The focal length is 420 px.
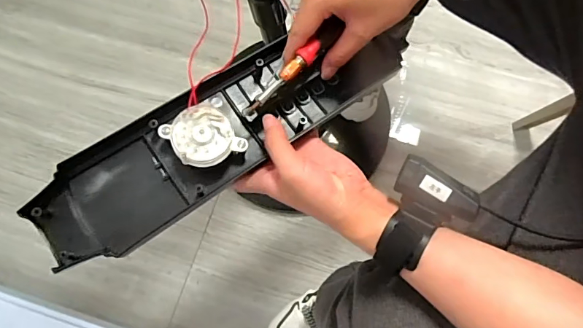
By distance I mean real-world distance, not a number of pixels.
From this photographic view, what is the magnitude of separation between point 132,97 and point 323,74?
74.2 cm

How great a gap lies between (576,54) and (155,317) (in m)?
0.846

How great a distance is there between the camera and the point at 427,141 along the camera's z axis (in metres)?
0.916

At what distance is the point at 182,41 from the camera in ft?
3.378

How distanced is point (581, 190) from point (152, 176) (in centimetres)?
37.6

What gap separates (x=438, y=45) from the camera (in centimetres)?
97.1

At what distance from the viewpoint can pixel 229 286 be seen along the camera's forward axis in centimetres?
88.8

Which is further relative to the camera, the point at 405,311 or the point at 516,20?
the point at 516,20

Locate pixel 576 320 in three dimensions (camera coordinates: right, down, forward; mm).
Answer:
(194, 107, 278)

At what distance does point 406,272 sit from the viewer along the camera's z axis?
0.339 metres

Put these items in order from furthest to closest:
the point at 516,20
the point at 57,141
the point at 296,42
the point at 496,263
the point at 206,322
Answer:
the point at 57,141, the point at 206,322, the point at 516,20, the point at 296,42, the point at 496,263

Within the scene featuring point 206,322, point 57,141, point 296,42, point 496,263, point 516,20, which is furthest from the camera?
point 57,141

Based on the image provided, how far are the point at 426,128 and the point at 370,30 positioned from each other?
0.627 meters

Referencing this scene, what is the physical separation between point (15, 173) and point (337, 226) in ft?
3.028

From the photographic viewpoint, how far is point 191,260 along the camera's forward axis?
89.7 cm

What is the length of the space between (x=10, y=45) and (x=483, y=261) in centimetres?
116.9

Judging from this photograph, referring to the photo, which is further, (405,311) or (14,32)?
(14,32)

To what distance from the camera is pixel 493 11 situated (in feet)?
1.467

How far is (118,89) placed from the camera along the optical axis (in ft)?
3.323

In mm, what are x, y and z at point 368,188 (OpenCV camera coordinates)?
(68, 21, 368)

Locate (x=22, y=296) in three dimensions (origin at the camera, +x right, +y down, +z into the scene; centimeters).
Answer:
(-47.6, 23.4, 79.7)

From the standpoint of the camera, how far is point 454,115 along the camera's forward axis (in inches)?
36.23

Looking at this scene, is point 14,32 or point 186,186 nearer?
point 186,186
